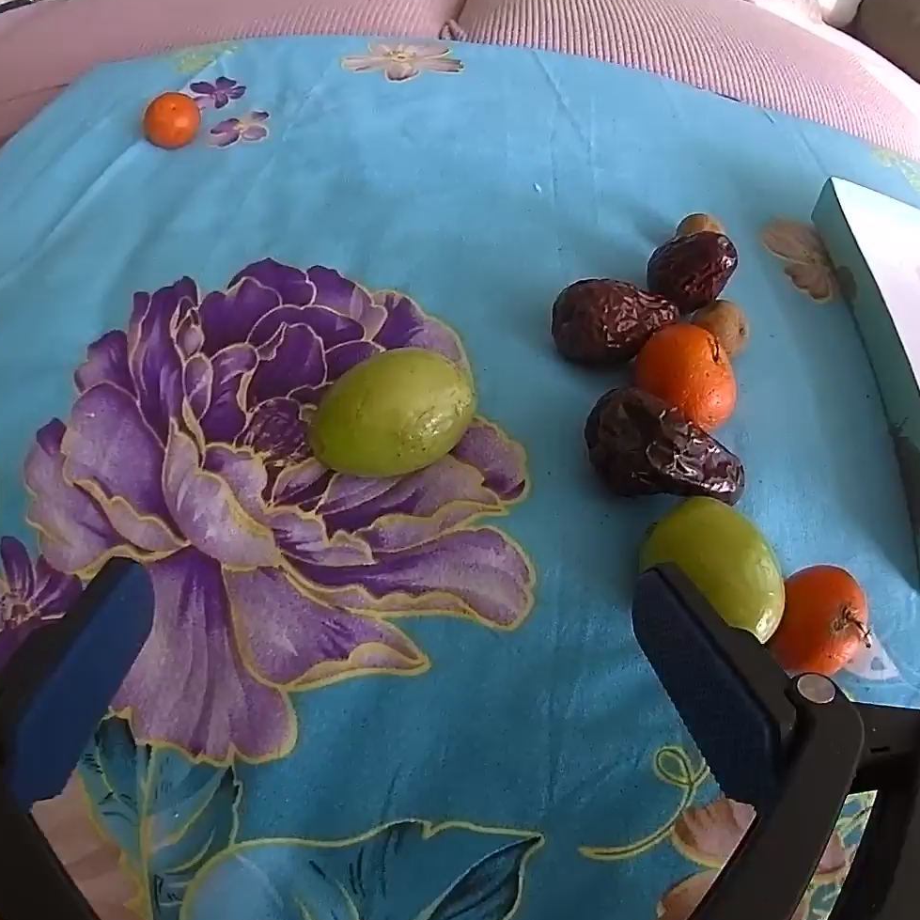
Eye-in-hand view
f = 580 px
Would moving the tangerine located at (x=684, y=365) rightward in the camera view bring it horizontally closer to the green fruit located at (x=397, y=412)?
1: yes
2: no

2: no

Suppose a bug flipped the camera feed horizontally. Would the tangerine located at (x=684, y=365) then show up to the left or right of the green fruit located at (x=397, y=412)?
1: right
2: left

2: left

